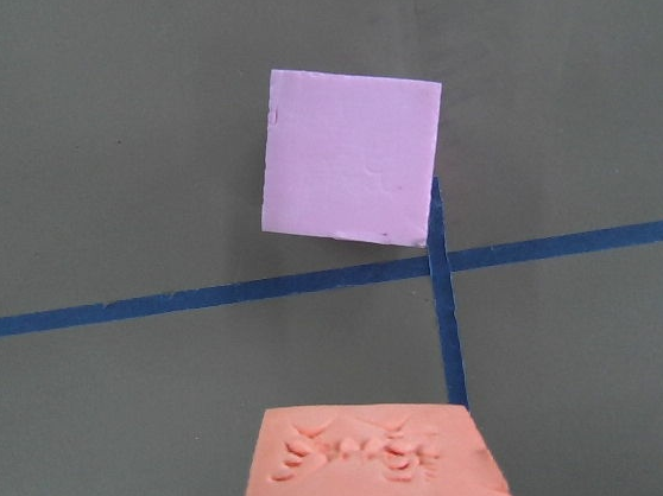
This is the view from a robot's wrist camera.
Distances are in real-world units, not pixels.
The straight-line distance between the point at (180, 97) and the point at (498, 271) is 17.1 centimeters.
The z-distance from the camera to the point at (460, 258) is 26.1 centimeters.
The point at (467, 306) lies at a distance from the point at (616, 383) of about 8.1 centimeters.
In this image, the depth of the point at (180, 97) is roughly 26.1 centimeters.
